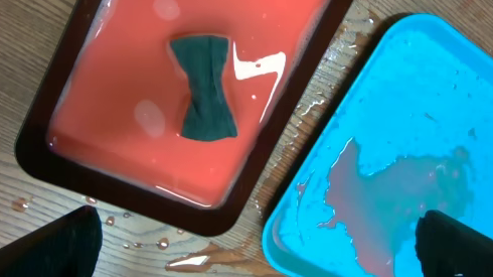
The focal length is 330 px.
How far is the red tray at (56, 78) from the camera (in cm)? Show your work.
Actual span ≈ 19.1 cm
Edge pixels: (74, 9), (295, 106)
Span in the image = sqrt((295 - 74)^2 + (106 - 9)^2) = 241 px
Depth = focal length * actual span / span in the image = 330 * 19.1 / 241 = 26.2 cm
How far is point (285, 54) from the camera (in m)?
0.306
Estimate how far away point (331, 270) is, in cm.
37.0
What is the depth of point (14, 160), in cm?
28.4
